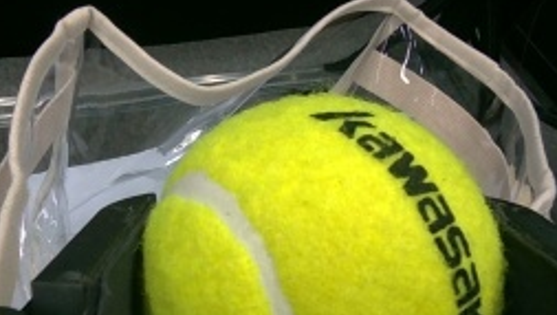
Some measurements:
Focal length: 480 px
In terms of distance from the camera, does the spot at pixel (254, 148) exceed the spot at pixel (38, 115)? Format: JSON
=> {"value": false}
The yellow tennis ball at (324, 274) to the spot at pixel (549, 87), how far in millimetres? Format: JSON
=> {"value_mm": 1708}
